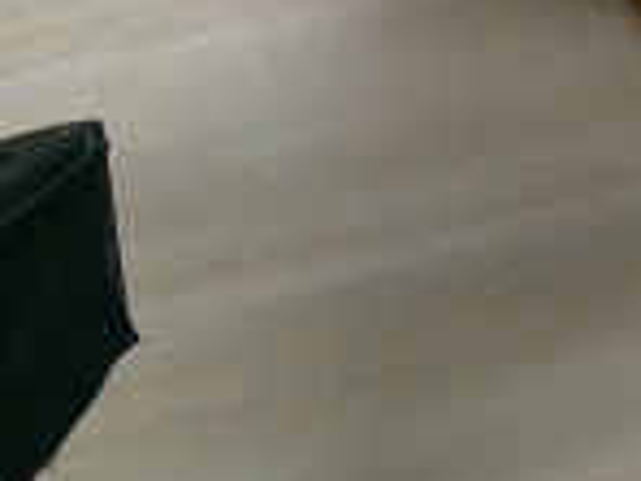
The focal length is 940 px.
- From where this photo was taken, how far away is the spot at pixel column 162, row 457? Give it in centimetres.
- Looks like 14.4 centimetres.
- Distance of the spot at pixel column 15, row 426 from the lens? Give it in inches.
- Roughly 3.2 inches.
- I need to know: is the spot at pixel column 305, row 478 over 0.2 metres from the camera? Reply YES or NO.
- NO
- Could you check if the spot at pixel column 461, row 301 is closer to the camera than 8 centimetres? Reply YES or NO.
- NO
